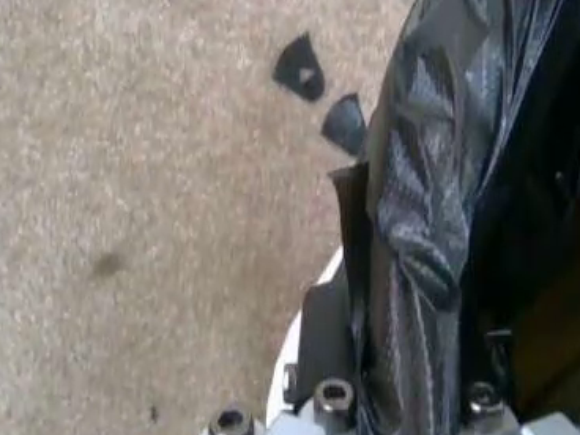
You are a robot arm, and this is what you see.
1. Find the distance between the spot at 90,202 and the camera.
35.1 cm
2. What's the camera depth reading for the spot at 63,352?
31.9 cm
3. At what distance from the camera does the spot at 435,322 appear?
9.2 cm
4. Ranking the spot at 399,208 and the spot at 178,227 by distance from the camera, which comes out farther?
the spot at 178,227
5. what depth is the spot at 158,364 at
33.9 cm
